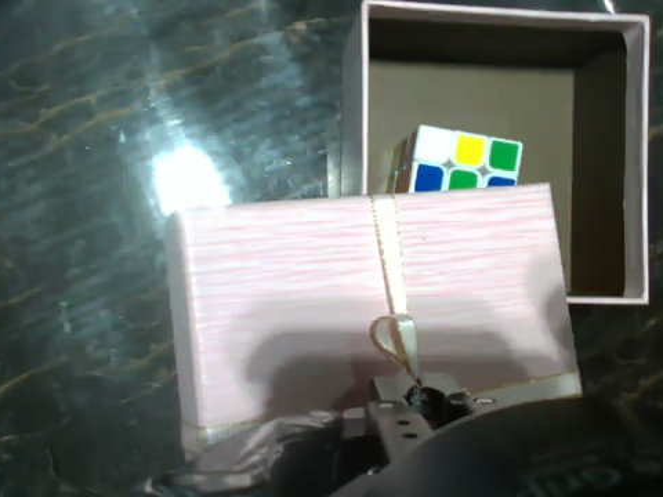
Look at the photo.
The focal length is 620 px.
Estimate the distance from the camera to the multicoloured puzzle cube near (459, 163). Answer: The camera is separated from the multicoloured puzzle cube near (459, 163) by 31.7cm.
Tell me if point (265, 341) is farther away than point (33, 354). Answer: no
Quick one: depth of point (68, 354)? Answer: The range from the camera to point (68, 354) is 35.1cm.
the depth at point (234, 39)? Answer: The range from the camera to point (234, 39) is 36.3cm.
From where this photo was taken, how far away is point (33, 145)? Answer: Point (33, 145) lies at roughly 34.9cm from the camera.
How far off is point (631, 221) from whoever took this picture? Answer: The distance between the lens and point (631, 221) is 33.1cm.
What's the depth of point (118, 463) in this frame? Answer: Looking through the camera, point (118, 463) is about 35.4cm away.
